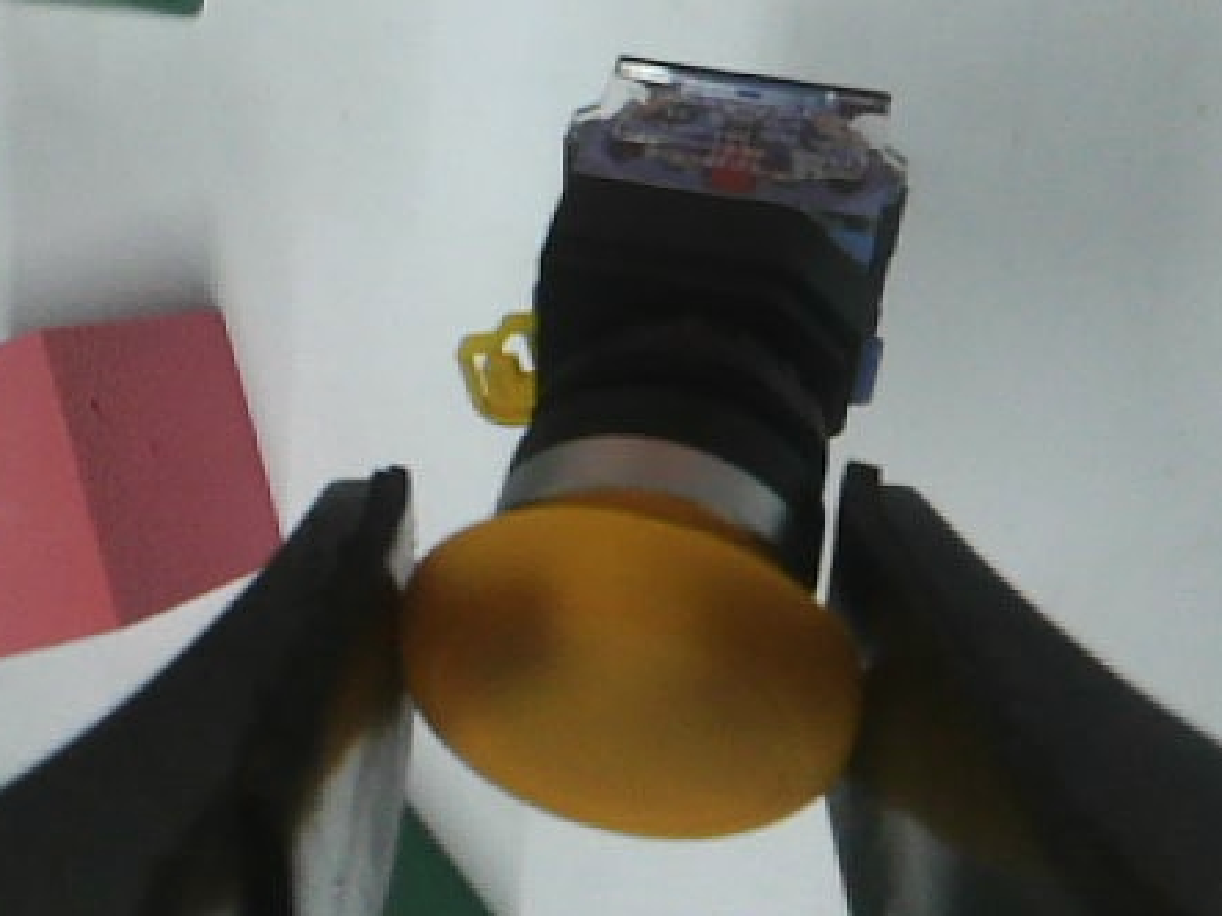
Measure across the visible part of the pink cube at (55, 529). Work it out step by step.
Physical size ≈ 5.6 cm
Endpoints: (6, 344), (83, 631)
Size in the image = sqrt((83 - 6)^2 + (631 - 344)^2) = 297 px
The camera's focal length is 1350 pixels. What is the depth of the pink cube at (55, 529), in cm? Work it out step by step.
Distance = focal length * physical size / size in the image = 1350 * 5.6 / 297 = 25.5 cm
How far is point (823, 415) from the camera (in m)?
0.130
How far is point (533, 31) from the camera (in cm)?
29.1
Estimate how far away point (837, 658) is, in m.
0.103
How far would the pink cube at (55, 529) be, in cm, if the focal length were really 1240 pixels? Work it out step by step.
Distance = focal length * physical size / size in the image = 1240 * 5.6 / 297 = 23.4 cm
